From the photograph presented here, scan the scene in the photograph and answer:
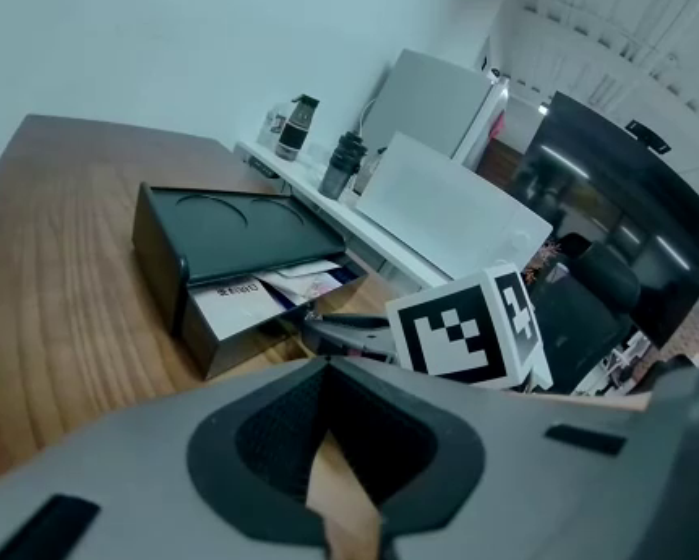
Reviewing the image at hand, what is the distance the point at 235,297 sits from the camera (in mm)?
190

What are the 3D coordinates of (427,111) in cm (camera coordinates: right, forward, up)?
(37.1, 93.2, 74.2)

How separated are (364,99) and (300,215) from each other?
44.18 inches

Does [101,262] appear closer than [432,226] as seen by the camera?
Yes

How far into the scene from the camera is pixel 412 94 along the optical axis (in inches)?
36.77

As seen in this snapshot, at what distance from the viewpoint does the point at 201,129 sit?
0.624 m

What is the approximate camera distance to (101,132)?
34.1 centimetres

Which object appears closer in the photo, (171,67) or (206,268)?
(206,268)

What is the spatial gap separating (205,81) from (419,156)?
0.674 meters

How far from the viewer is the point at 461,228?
56.1 cm

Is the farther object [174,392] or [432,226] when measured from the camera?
[432,226]

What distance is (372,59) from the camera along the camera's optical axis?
910mm

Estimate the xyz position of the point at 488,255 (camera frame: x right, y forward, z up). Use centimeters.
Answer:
(32.9, 54.8, 4.9)

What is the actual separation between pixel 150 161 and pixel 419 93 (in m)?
1.112

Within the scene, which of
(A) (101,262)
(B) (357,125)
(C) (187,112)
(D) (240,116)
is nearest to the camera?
(A) (101,262)

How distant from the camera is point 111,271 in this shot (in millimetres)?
186

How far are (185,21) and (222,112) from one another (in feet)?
1.030

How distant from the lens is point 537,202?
0.990 metres

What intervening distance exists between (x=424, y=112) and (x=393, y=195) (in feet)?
2.170

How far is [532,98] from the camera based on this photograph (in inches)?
97.83

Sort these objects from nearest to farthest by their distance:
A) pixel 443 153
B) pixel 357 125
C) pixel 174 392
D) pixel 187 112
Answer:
pixel 174 392 < pixel 187 112 < pixel 443 153 < pixel 357 125

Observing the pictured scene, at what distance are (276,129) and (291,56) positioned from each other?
0.929 feet

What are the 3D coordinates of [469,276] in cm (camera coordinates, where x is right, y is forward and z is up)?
(6.5, 12.9, 0.0)
